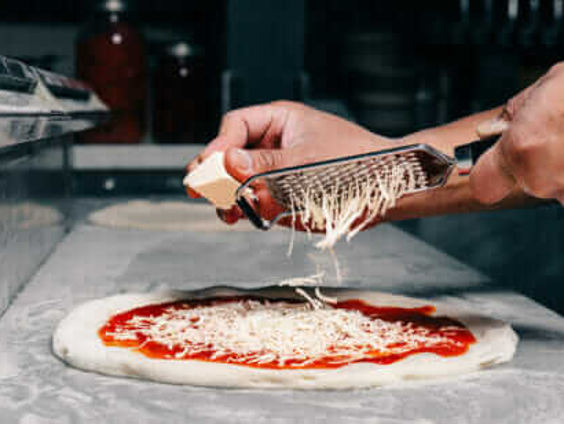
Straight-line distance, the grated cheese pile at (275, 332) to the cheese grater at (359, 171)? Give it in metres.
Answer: Measured point to point, the grated cheese pile at (275, 332) and the cheese grater at (359, 171) are 0.12 m apart.
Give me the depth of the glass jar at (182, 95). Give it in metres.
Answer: The glass jar at (182, 95) appears at a camera distance of 1.52 m.
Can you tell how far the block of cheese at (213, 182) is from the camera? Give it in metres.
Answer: The block of cheese at (213, 182) is at a depth of 0.82 m.
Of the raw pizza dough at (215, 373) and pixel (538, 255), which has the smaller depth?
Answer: Between the raw pizza dough at (215, 373) and pixel (538, 255), the lens is nearest to the raw pizza dough at (215, 373).
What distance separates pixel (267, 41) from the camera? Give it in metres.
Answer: The camera sees pixel (267, 41) at a depth of 1.62 m.
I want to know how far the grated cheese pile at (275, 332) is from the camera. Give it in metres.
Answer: The distance from the camera to the grated cheese pile at (275, 332) is 0.79 m.
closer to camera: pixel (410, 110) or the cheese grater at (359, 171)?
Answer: In the depth comparison of pixel (410, 110) and the cheese grater at (359, 171), the closer one is the cheese grater at (359, 171).
